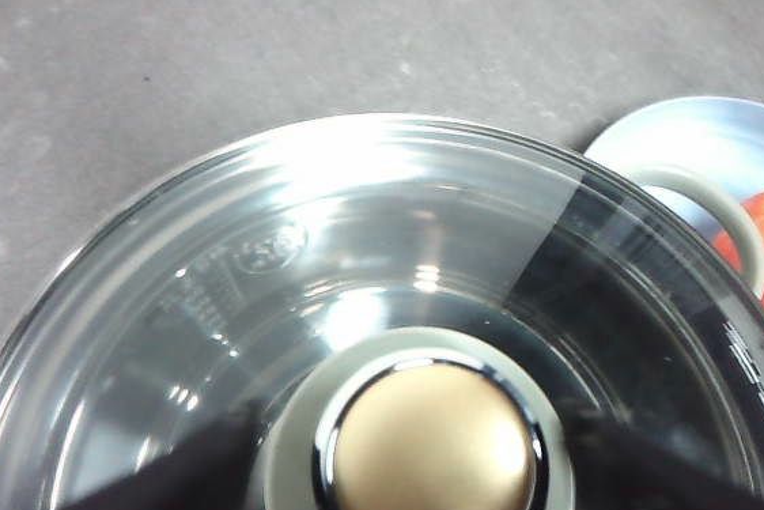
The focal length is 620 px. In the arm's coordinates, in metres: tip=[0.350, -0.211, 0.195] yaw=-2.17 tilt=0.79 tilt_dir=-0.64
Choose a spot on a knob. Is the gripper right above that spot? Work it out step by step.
Knob: at (437, 468)
Spot straight below the gripper: (412, 416)
Gap right in the picture ≈ 0.003 m
Gap up in the picture ≈ -0.014 m
Picture right, in the arm's axes = (cos(yaw), sin(yaw)) = (cos(-2.17), sin(-2.17)) = (-0.564, -0.826)
Picture up, in the arm's axes = (-sin(yaw), cos(yaw)) = (0.826, -0.564)
Move = gap right * picture right + gap up * picture up = 0.003 * (-0.564, -0.826) + (-0.014) * (0.826, -0.564) = (-0.013, 0.005) m
Goal = tip + move = (0.350, -0.211) + (-0.013, 0.005) = (0.337, -0.206) m
Distance to move = sqrt((-0.013)^2 + 0.005^2) = 0.014 m
Lined up (within 0.02 m)? 0.014 < 0.02, so yes
